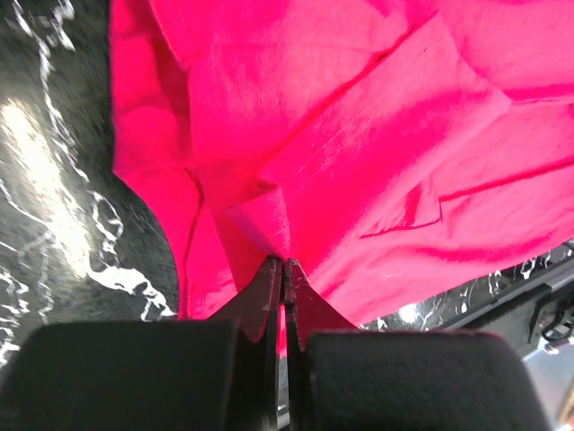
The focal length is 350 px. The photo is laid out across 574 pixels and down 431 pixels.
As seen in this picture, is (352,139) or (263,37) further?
(352,139)

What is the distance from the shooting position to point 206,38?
0.151m

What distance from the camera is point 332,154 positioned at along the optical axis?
0.636 ft

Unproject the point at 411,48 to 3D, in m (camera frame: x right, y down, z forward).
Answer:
(0.073, -0.101, 0.206)

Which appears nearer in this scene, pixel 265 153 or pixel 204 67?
pixel 204 67

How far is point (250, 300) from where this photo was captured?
9.4 centimetres

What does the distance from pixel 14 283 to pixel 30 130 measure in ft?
0.250

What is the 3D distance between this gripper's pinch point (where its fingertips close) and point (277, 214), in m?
0.022

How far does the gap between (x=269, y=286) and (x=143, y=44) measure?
122 mm

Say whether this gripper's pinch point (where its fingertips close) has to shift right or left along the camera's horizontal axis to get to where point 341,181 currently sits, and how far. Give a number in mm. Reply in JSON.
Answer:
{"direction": "right", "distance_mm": 32}

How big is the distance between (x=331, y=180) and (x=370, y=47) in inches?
3.06

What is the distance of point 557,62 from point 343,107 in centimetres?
20.8

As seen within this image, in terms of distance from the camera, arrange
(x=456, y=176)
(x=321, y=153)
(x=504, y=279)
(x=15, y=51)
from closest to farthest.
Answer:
(x=15, y=51) → (x=321, y=153) → (x=456, y=176) → (x=504, y=279)

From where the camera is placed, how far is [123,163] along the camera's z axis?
16.9 cm

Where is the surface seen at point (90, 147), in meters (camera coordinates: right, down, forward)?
(-0.093, -0.033, 0.162)

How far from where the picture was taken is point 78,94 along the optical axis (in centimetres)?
15.2

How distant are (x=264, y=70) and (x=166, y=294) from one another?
0.139 metres

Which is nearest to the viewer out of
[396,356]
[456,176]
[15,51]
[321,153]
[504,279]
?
[396,356]

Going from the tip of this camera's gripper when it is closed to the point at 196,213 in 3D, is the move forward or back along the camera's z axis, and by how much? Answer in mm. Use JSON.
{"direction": "forward", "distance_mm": 46}

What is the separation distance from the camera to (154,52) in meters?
0.154

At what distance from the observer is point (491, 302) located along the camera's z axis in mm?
402

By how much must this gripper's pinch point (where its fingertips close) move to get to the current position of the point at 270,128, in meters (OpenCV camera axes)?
(-0.007, -0.065, 0.027)

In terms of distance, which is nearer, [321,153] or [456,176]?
[321,153]

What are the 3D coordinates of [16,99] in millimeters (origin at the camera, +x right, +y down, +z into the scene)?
(-112, -49, 143)

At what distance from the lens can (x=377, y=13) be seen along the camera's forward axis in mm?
189

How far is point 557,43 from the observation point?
10.34 inches

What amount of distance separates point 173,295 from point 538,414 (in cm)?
20.6
